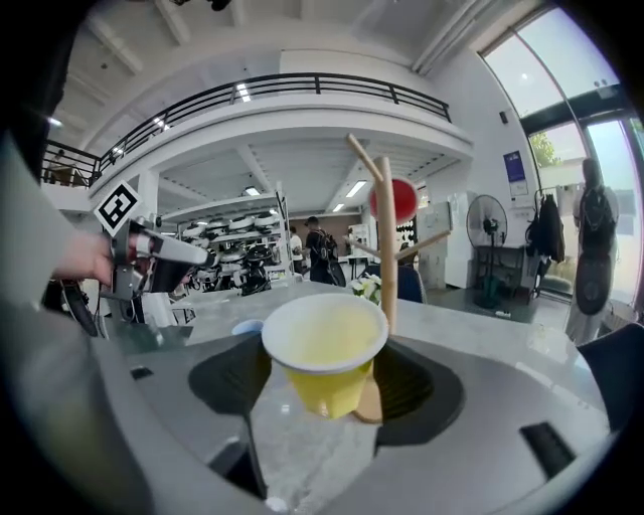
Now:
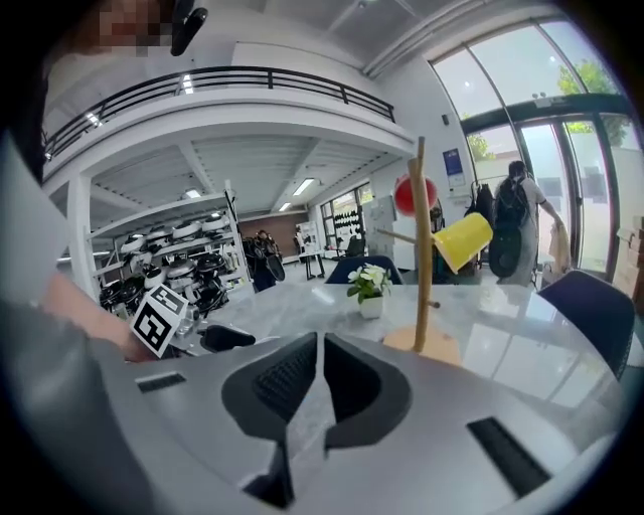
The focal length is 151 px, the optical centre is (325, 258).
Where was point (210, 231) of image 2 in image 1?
[261, 226]
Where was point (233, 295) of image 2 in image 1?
[276, 285]
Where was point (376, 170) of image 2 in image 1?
[433, 173]
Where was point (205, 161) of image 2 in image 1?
[263, 162]
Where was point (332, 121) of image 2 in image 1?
[381, 122]
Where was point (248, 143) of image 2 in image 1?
[301, 146]
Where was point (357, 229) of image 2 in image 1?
[410, 236]
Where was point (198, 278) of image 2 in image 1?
[246, 265]
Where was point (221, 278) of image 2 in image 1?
[266, 268]
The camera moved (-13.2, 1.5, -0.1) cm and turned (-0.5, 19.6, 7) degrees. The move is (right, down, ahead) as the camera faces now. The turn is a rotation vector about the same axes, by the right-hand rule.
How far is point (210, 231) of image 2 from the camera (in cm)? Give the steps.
In image 1: (261, 226)
Lens distortion: too large to triangulate
Depth by eye ≈ 130.3 cm
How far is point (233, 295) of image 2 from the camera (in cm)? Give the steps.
In image 1: (276, 285)
Lens distortion: too large to triangulate
Depth by eye ≈ 192.7 cm
